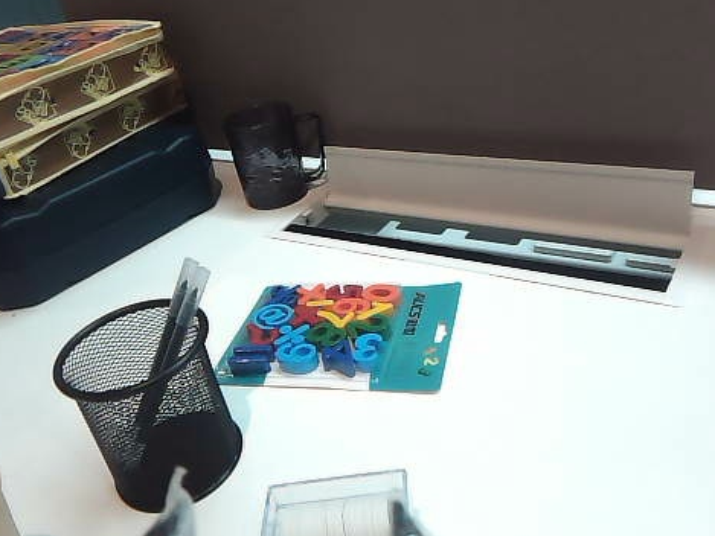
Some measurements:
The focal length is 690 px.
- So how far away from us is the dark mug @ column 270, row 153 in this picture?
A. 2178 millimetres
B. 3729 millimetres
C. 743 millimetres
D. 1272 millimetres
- C.
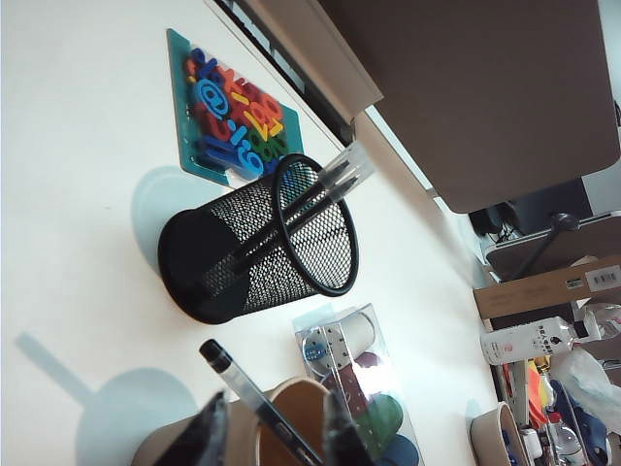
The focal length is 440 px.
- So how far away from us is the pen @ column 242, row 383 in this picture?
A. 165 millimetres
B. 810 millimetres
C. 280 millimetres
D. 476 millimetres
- A.
